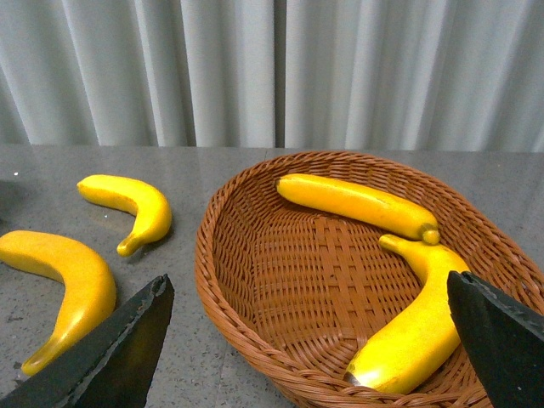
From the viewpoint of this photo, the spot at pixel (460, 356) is 23cm away.
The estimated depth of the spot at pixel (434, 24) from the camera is 54cm.
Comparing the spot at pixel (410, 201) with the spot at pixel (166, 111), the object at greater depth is the spot at pixel (166, 111).
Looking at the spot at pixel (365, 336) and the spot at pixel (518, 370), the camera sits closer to the spot at pixel (518, 370).
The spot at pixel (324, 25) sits 56cm from the camera.
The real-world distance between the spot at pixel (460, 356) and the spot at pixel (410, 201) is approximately 17cm.
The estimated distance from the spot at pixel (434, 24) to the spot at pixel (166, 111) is 48cm.
